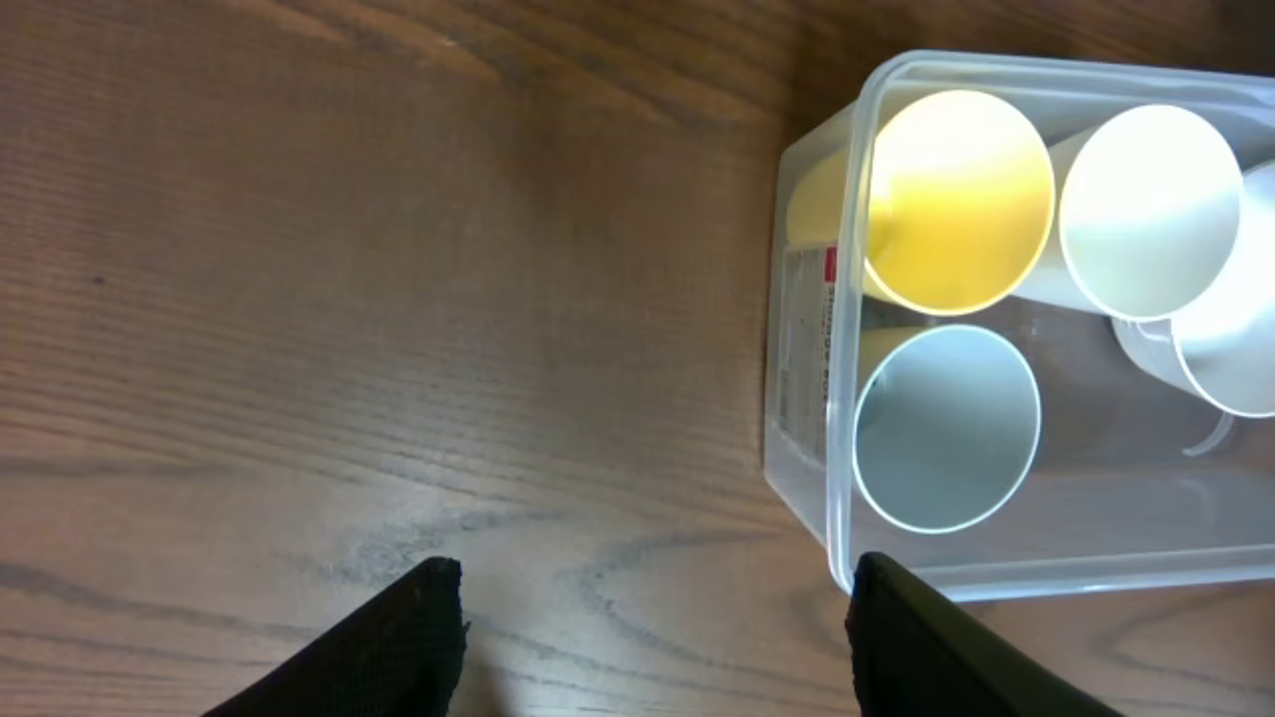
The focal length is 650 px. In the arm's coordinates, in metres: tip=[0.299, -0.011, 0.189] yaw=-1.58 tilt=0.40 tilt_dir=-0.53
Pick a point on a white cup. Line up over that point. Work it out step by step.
White cup: at (1148, 180)
Going straight down, the gripper lands at: (549, 386)
Error right in the picture: about 0.216 m
Error up in the picture: about 0.087 m
Picture right, in the arm's axes = (cos(yaw), sin(yaw)) = (cos(-1.58), sin(-1.58)) = (-0.009, -1.000)
Picture up, in the arm's axes = (-sin(yaw), cos(yaw)) = (1.000, -0.009)
Move = error right * picture right + error up * picture up = 0.216 * (-0.009, -1.000) + 0.087 * (1.000, -0.009) = (0.085, -0.217) m
Goal = tip + move = (0.299, -0.011) + (0.085, -0.217) = (0.384, -0.228) m
Length of the move = sqrt(0.085^2 + (-0.217)^2) = 0.233 m
Already lined up (within 0.02 m)? 0.233 >= 0.02, so no
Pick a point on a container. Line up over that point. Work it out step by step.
Container: at (1140, 510)
Going straight down, the gripper lands at: (549, 386)
Error right in the picture: about 0.335 m
Error up in the picture: about -0.080 m
Picture right, in the arm's axes = (cos(yaw), sin(yaw)) = (cos(-1.58), sin(-1.58)) = (-0.009, -1.000)
Picture up, in the arm's axes = (-sin(yaw), cos(yaw)) = (1.000, -0.009)
Move = error right * picture right + error up * picture up = 0.335 * (-0.009, -1.000) + (-0.080) * (1.000, -0.009) = (-0.083, -0.334) m
Goal = tip + move = (0.299, -0.011) + (-0.083, -0.334) = (0.216, -0.345) m
Length of the move = sqrt((-0.083)^2 + (-0.334)^2) = 0.344 m
Already lined up (within 0.02 m)? 0.344 >= 0.02, so no
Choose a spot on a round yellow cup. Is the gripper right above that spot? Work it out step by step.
Round yellow cup: at (963, 172)
Going straight down, the gripper lands at: (549, 386)
Error right in the picture: about 0.161 m
Error up in the picture: about 0.091 m
Picture right, in the arm's axes = (cos(yaw), sin(yaw)) = (cos(-1.58), sin(-1.58)) = (-0.009, -1.000)
Picture up, in the arm's axes = (-sin(yaw), cos(yaw)) = (1.000, -0.009)
Move = error right * picture right + error up * picture up = 0.161 * (-0.009, -1.000) + 0.091 * (1.000, -0.009) = (0.090, -0.162) m
Goal = tip + move = (0.299, -0.011) + (0.090, -0.162) = (0.389, -0.173) m
Length of the move = sqrt(0.090^2 + (-0.162)^2) = 0.185 m
Lined up (within 0.02 m)? 0.185 >= 0.02, so no
